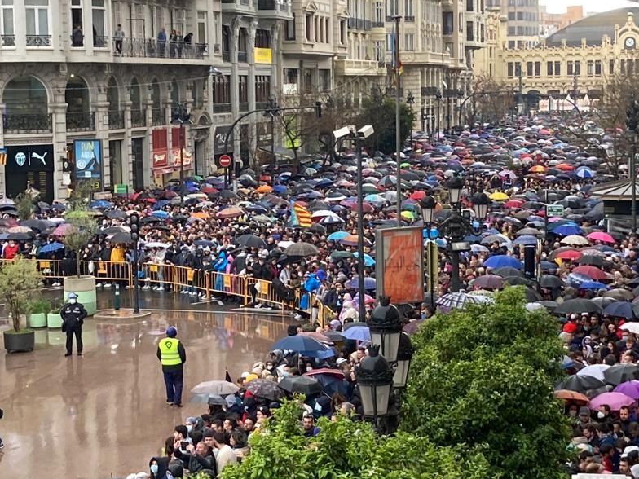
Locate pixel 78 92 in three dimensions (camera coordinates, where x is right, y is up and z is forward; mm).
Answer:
(-10077, 6156, 56066)

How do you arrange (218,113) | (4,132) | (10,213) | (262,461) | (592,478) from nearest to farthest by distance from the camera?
(262,461) < (592,478) < (10,213) < (4,132) < (218,113)

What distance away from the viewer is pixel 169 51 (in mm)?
61670

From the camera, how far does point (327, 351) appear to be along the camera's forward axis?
22422 mm

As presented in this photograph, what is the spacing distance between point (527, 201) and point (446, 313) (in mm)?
27082

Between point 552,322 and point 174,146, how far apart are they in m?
47.9

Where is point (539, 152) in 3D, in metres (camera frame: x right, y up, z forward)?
(12.06, 4.75, 72.96)

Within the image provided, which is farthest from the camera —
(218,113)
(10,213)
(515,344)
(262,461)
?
(218,113)

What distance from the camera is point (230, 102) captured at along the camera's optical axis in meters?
70.5

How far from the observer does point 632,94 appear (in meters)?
60.0

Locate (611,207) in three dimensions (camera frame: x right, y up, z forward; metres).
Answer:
(8.25, 0.91, 37.69)

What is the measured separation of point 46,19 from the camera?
53.1 meters

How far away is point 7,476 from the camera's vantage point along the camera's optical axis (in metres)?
19.4

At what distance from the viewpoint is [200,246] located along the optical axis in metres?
36.8

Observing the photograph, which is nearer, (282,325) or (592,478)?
(592,478)

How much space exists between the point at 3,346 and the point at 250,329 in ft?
18.4

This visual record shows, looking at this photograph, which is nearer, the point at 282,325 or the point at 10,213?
the point at 282,325

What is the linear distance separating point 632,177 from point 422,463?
1019 inches

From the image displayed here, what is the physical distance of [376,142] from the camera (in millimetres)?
78132

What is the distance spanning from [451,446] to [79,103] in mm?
45041

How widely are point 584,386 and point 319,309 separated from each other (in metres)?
12.2

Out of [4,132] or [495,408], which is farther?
[4,132]

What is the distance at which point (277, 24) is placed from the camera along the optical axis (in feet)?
250
